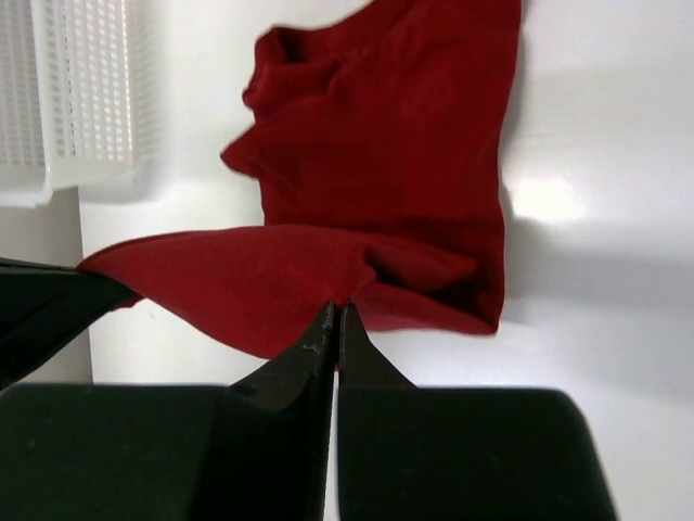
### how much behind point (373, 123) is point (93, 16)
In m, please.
The gap is 0.153 metres.

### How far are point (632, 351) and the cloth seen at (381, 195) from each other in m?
0.187 metres

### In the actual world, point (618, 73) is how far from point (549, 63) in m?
It's about 0.039 metres.

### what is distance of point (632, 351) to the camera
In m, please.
Roughly 0.247 metres.

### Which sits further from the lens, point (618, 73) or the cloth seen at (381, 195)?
That would be the cloth seen at (381, 195).

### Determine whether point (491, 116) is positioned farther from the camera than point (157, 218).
no

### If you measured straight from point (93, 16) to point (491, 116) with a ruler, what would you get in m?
Approximately 0.454 metres.

